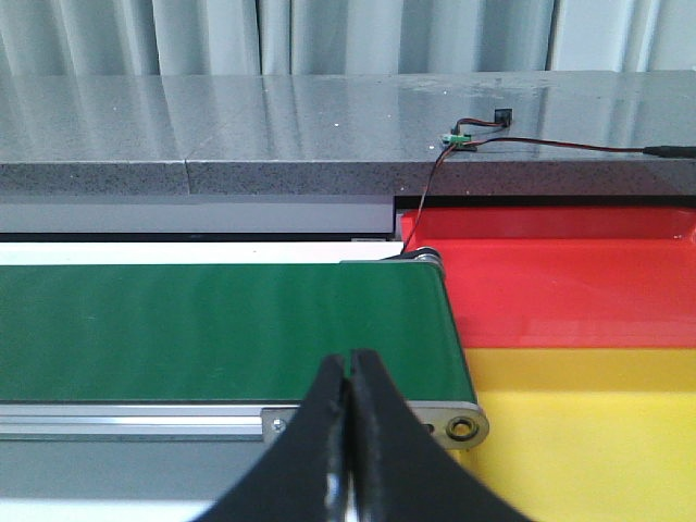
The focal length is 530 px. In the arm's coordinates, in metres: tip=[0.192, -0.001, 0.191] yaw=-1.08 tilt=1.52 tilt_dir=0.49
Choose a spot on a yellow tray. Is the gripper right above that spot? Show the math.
Yellow tray: at (591, 440)
Where the gripper would land: below the image
Offset right in the image: about 0.139 m
Offset up in the image: about 0.164 m
Image right, in the arm's axes = (cos(yaw), sin(yaw)) = (cos(-1.08), sin(-1.08)) = (0.471, -0.882)
Image up, in the arm's axes = (-sin(yaw), cos(yaw)) = (0.882, 0.471)
Move = offset right * image right + offset up * image up = 0.139 * (0.471, -0.882) + 0.164 * (0.882, 0.471) = (0.210, -0.045) m
Goal = tip + move = (0.192, -0.001) + (0.210, -0.045) = (0.402, -0.046) m
Distance to move = sqrt(0.210^2 + (-0.045)^2) = 0.215 m
Lined up (within 0.02 m)? 0.215 >= 0.02, so no
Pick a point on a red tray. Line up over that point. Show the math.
Red tray: at (542, 276)
Where the gripper would land: below the image
Offset right in the image: about 0.176 m
Offset up in the image: about 0.371 m
Image right, in the arm's axes = (cos(yaw), sin(yaw)) = (cos(-1.08), sin(-1.08)) = (0.471, -0.882)
Image up, in the arm's axes = (-sin(yaw), cos(yaw)) = (0.882, 0.471)
Move = offset right * image right + offset up * image up = 0.176 * (0.471, -0.882) + 0.371 * (0.882, 0.471) = (0.410, 0.020) m
Goal = tip + move = (0.192, -0.001) + (0.410, 0.020) = (0.602, 0.019) m
Distance to move = sqrt(0.410^2 + 0.020^2) = 0.410 m
Already lined up (within 0.02 m)? 0.410 >= 0.02, so no
